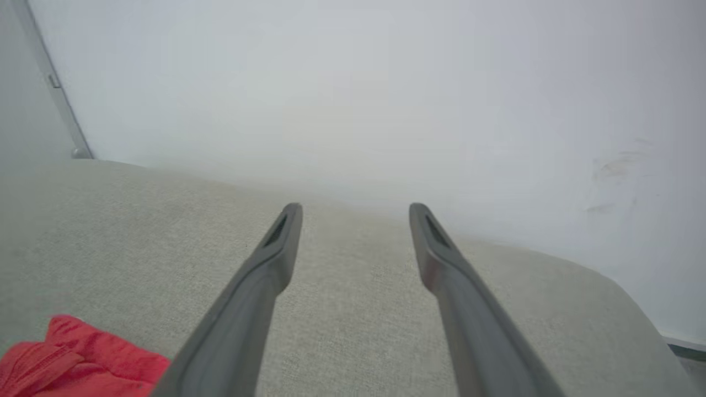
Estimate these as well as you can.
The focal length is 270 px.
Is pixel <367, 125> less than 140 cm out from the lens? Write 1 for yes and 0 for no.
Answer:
1
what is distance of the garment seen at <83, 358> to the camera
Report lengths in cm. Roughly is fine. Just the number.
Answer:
20
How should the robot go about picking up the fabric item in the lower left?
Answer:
Pinch a raised fold of the fabric gently between the fingers and lift it slowly so it doesn't snag.
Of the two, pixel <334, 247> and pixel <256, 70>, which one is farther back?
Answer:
pixel <256, 70>
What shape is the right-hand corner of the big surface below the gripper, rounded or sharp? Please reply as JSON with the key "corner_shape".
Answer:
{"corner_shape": "rounded"}
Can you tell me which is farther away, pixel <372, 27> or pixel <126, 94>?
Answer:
pixel <126, 94>
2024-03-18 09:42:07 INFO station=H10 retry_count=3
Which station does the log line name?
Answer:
Station H10
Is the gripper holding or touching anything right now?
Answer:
No, its two fingers are open with nothing between them.
